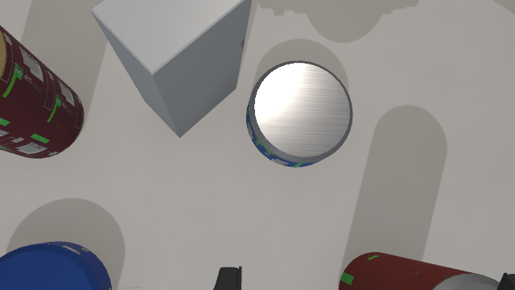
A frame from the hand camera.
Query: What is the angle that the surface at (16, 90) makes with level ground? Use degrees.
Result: 90°
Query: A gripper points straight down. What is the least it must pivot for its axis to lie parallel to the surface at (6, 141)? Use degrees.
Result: 0°
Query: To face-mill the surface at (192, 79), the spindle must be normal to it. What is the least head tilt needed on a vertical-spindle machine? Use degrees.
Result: 90°
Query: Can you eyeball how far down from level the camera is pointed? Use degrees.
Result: 77°
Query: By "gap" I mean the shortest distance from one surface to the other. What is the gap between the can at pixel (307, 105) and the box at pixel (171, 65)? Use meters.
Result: 0.015 m
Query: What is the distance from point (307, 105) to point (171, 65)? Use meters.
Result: 0.138 m
